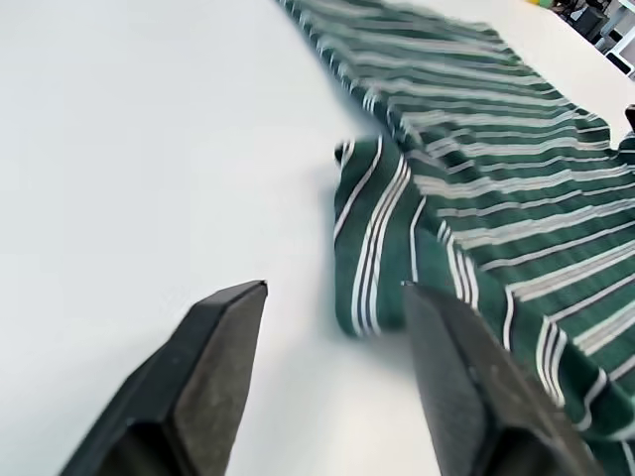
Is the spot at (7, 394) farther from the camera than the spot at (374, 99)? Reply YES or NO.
NO
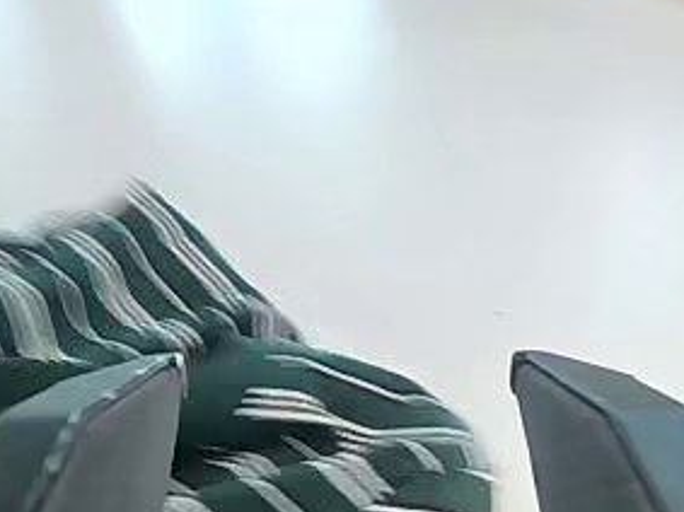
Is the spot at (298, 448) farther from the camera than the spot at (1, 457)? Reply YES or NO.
YES
